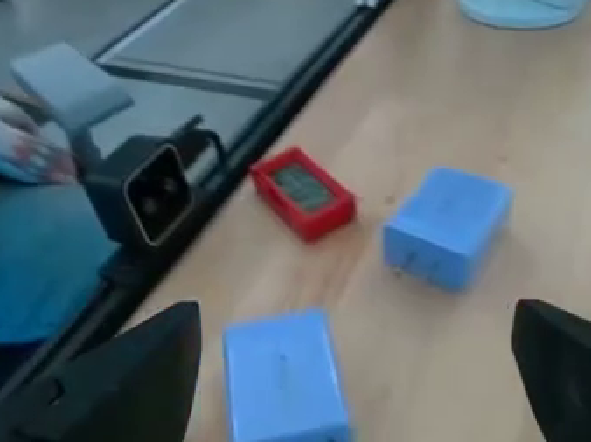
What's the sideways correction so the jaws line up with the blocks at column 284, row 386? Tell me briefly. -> 2 cm to the left, roughly.
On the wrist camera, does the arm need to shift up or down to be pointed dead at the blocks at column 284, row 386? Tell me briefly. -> Down from the camera's view.
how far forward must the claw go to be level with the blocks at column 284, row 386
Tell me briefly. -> Roughly 9 cm ahead of the tips.
